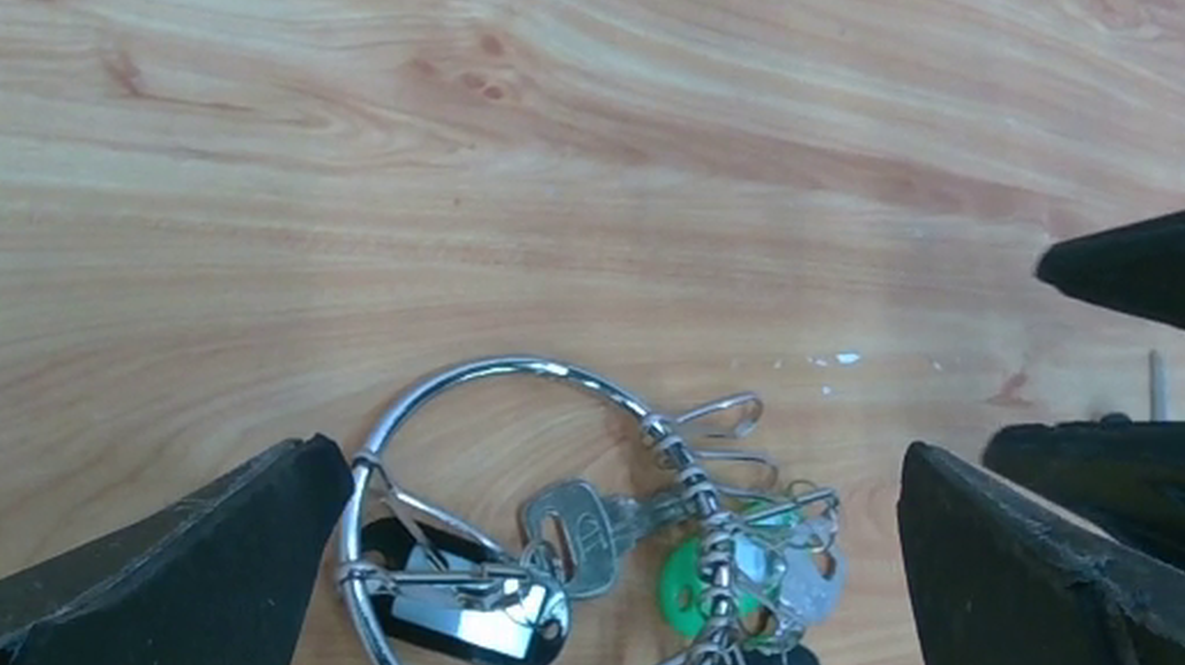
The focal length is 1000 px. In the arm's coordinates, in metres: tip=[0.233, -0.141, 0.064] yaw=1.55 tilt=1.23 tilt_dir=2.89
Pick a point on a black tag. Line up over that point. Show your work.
Black tag: at (509, 645)
Going straight down, the gripper lands at: (445, 498)
Error right in the image ≈ 0.014 m
Error up in the image ≈ -0.028 m
Image right, in the arm's axes = (cos(yaw), sin(yaw)) = (cos(1.55), sin(1.55)) = (0.021, 1.000)
Image up, in the arm's axes = (-sin(yaw), cos(yaw)) = (-1.000, 0.021)
Move = error right × image right + error up × image up = 0.014 × (0.021, 1.000) + (-0.028) × (-1.000, 0.021) = (0.028, 0.013) m
Goal = tip + move = (0.233, -0.141) + (0.028, 0.013) = (0.261, -0.128) m
Distance to move = √(0.028² + 0.013²) = 0.031 m
Already lined up (within 0.02 m)? 0.031 ≥ 0.02, so no
